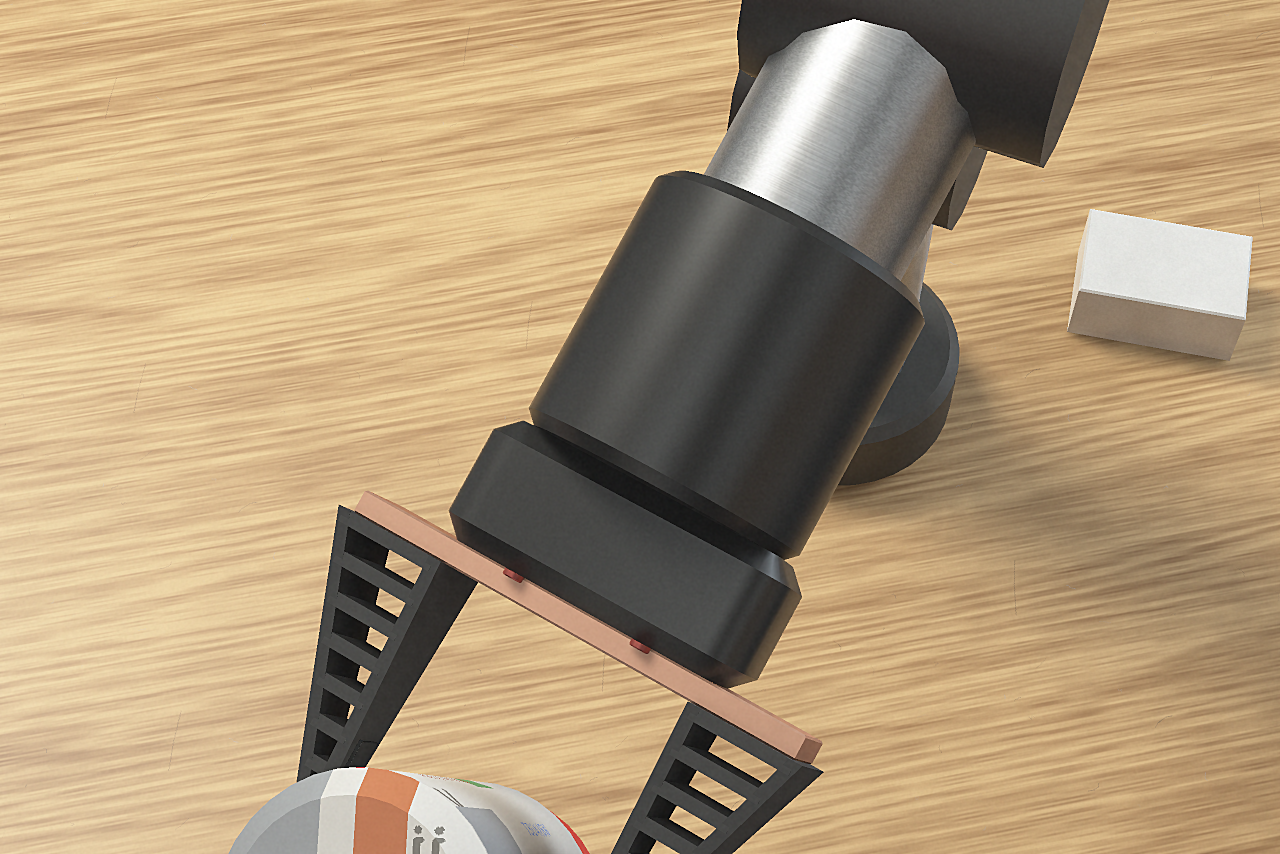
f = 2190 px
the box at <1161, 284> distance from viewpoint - 835 millimeters
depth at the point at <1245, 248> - 845 millimeters
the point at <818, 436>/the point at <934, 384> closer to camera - the point at <818, 436>
